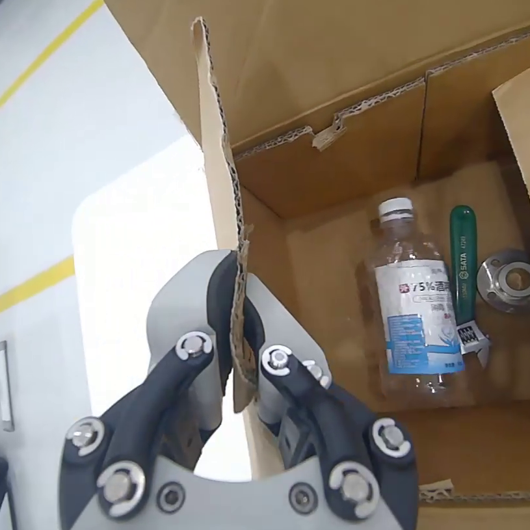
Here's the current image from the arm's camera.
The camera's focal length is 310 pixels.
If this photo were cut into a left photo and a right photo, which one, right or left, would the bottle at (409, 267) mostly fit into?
right
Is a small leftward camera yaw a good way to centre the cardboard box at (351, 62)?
no
